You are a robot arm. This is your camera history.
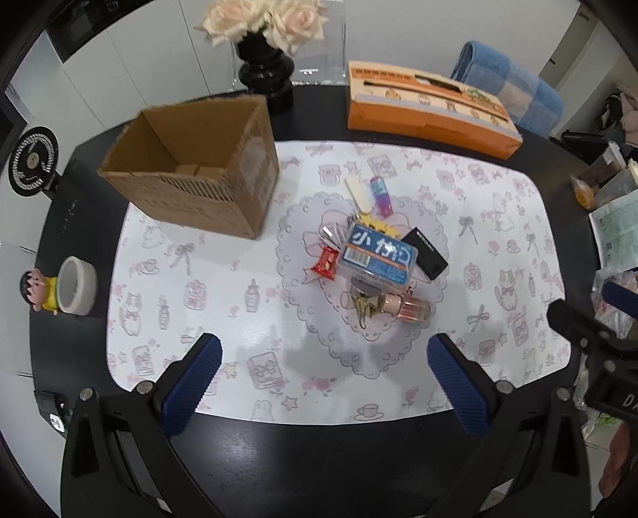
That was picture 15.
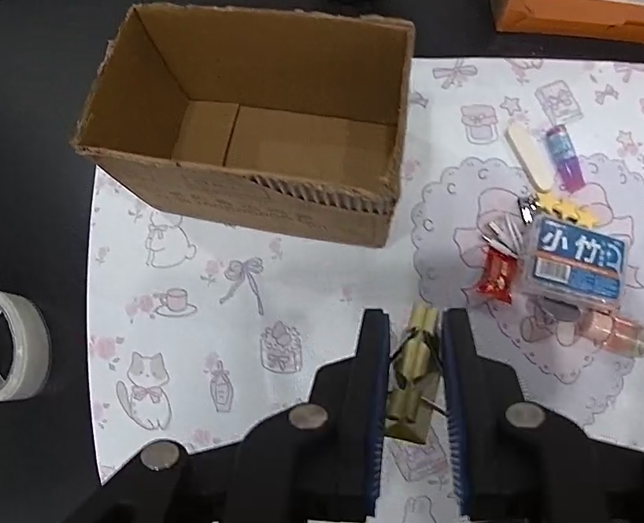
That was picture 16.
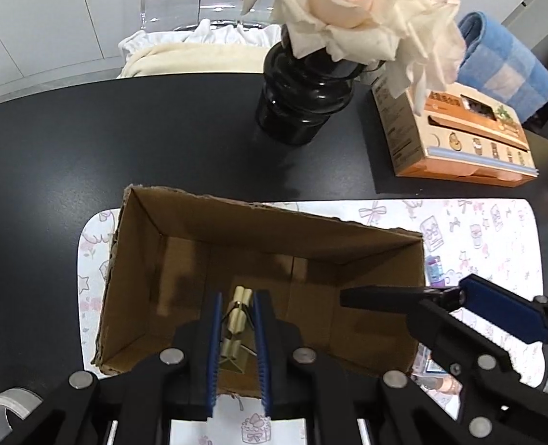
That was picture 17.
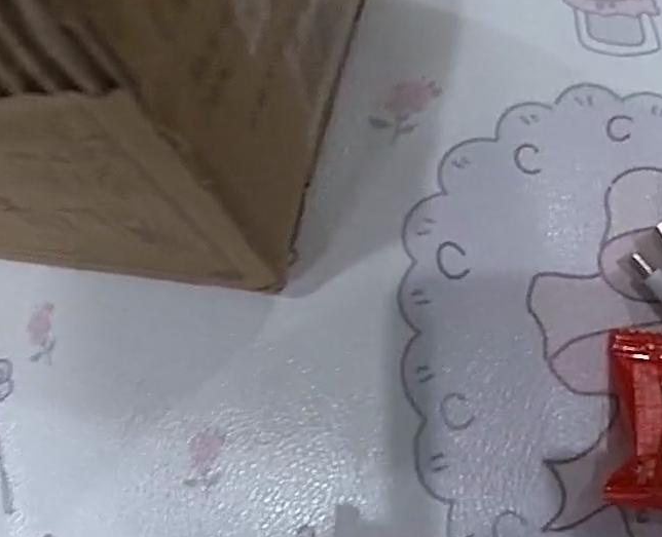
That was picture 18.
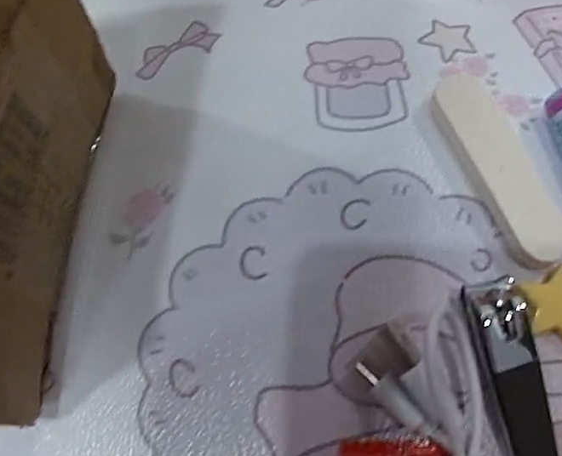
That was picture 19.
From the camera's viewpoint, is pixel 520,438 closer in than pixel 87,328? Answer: yes
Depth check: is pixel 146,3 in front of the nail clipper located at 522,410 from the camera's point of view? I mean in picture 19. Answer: no
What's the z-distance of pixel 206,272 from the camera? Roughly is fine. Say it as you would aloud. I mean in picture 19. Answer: fourteen centimetres
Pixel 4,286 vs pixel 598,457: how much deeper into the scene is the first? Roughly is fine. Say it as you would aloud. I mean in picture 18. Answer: four centimetres
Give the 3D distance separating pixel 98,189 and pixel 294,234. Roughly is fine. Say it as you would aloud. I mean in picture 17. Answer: twenty-one centimetres
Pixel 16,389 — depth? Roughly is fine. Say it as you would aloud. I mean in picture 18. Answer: seventeen centimetres
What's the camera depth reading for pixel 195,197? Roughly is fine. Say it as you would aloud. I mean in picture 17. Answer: sixteen centimetres
